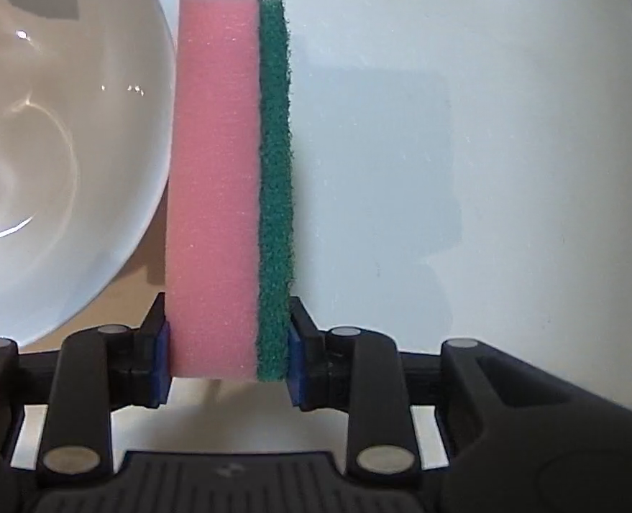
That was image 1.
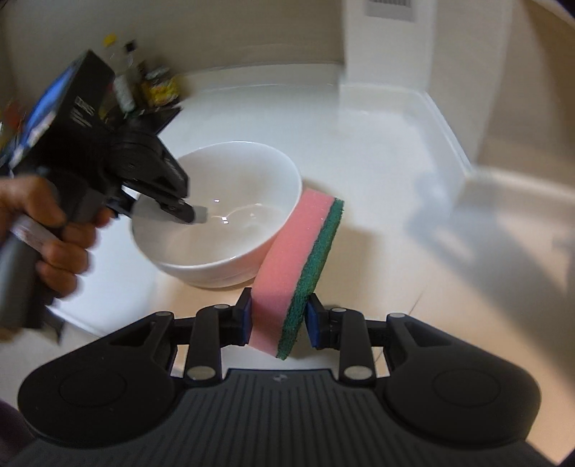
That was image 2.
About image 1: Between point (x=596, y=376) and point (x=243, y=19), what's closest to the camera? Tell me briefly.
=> point (x=243, y=19)
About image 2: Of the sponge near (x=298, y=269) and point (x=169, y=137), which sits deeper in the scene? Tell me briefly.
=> That's point (x=169, y=137).
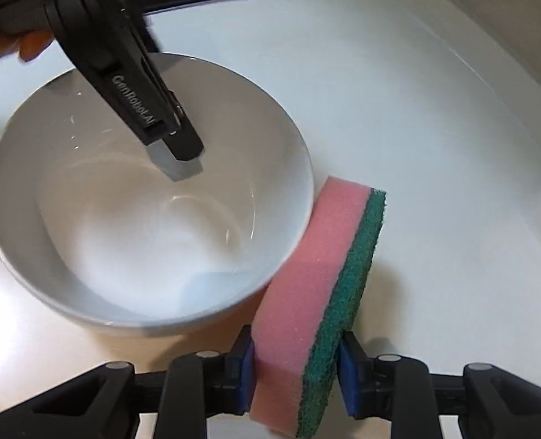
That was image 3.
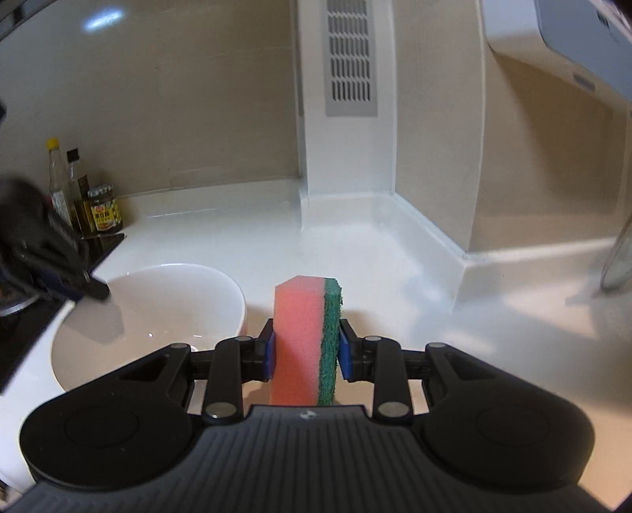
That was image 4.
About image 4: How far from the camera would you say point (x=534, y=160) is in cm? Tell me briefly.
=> About 22.2 cm.
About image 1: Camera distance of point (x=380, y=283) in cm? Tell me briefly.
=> It's roughly 25.1 cm from the lens.
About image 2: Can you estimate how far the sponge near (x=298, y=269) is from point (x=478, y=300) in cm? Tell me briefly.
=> Roughly 20.5 cm in a straight line.
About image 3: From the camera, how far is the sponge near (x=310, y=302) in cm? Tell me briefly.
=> Close to 13.4 cm.
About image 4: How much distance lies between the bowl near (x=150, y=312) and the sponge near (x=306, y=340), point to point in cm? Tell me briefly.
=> roughly 19.5 cm
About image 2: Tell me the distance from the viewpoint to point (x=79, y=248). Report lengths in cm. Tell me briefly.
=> Roughly 13.2 cm.
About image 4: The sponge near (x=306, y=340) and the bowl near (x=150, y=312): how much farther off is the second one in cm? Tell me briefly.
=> The bowl near (x=150, y=312) is 12.9 cm farther back.
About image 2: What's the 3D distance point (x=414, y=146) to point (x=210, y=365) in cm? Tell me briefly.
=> I'd say 40.9 cm.
